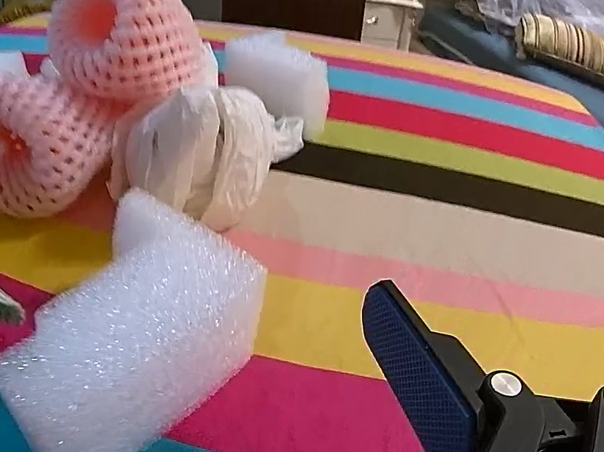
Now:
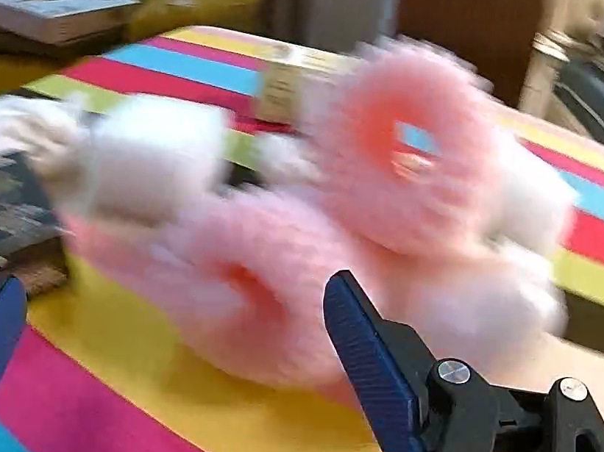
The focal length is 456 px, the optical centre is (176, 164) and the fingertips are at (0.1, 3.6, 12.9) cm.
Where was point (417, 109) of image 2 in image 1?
out of view
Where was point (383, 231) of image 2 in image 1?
[93, 83]
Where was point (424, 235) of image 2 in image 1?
[117, 77]
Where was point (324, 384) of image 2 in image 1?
[66, 205]
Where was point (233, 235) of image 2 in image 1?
out of view
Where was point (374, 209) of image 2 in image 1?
[83, 68]
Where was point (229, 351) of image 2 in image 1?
[2, 192]
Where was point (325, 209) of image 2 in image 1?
[55, 79]
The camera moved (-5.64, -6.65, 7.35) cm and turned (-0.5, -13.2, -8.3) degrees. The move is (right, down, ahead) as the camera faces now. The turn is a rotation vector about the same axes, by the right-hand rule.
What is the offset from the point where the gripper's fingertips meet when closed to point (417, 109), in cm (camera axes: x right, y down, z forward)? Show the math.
In image 1: out of view, so can't triangulate
Estimated depth ~ 14.1 cm
Right of the camera ~ 8.3 cm
Down from the camera ~ -1.9 cm
From the fingertips = (right, down, depth) - fingertips = (8.3, -1.9, 14.1) - (0.1, 3.6, 12.9) = (8.2, -5.5, 1.2) cm
Is that point where the fingertips would close? no
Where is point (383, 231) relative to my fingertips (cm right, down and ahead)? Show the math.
In image 1: (93, 83)
Lens distortion: too large to triangulate
Estimated depth ~ 14.4 cm
Right of the camera ~ 7.1 cm
Down from the camera ~ 2.3 cm
From the fingertips = (right, down, depth) - fingertips = (7.1, 2.3, 14.4) - (0.1, 3.6, 12.9) = (7.0, -1.3, 1.5) cm
Is that point where the fingertips would close? no
